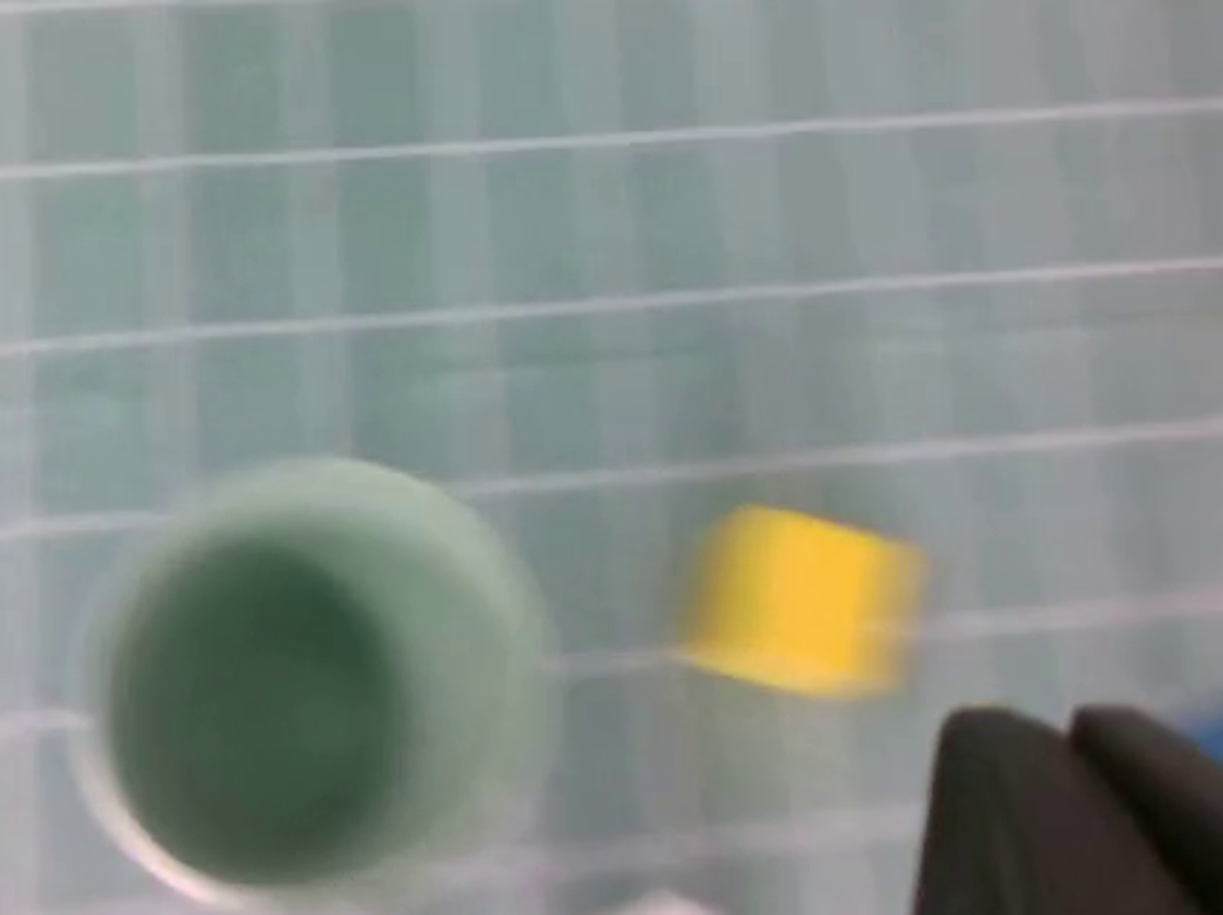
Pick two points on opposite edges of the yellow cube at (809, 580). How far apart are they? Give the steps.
Real size ≈ 4.3 cm
Opposite edges: (784, 689), (824, 522)
Apparent size = √((824 - 784)² + (689 - 522)²) = 172 px
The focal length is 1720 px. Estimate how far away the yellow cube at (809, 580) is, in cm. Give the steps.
Distance from the camera = focal length · real size / apparent size = 1720 · 4.3 / 172 = 43.0 cm
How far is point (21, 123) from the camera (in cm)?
46.4
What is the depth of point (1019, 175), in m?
0.508
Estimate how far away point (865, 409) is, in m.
0.480
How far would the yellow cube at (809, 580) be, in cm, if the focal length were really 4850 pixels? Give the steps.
Distance from the camera = focal length · real size / apparent size = 4850 · 4.3 / 172 = 121.2 cm
